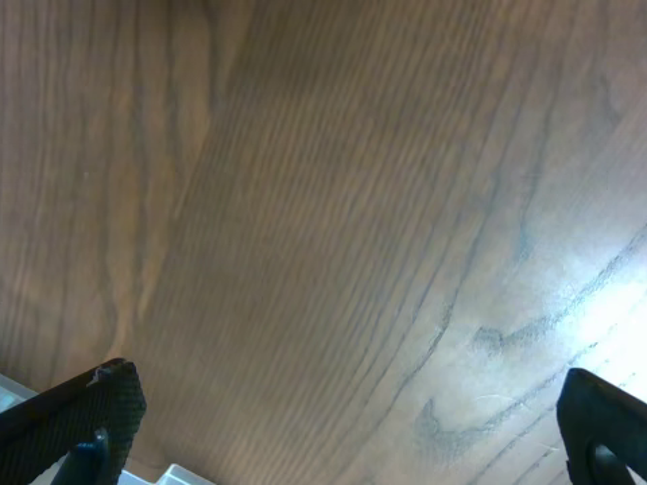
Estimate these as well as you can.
### Between the wood table located at x=361, y=202 and the spot at x=581, y=451, how far is it? Give it in inches. Answer in JSON.
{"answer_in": 6.4}

### Who's closer to the camera, the wood table located at x=361, y=202 or the spot at x=581, y=451? Answer in JSON.
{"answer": "spot at x=581, y=451"}

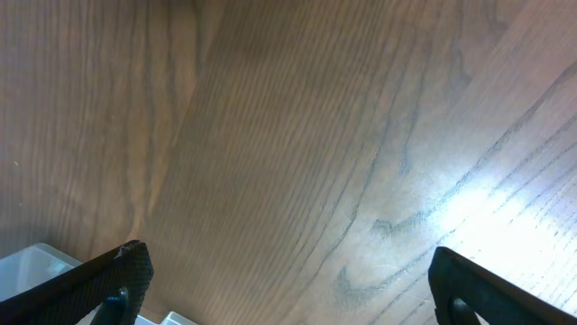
### Between the bin located at x=27, y=264 and the spot at x=361, y=16, how far is it? Give it in inches. Answer in JSON.
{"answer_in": 16.6}

### Who's closer to the camera, the spot at x=382, y=74 or the bin located at x=27, y=264? Answer in JSON.
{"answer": "spot at x=382, y=74"}

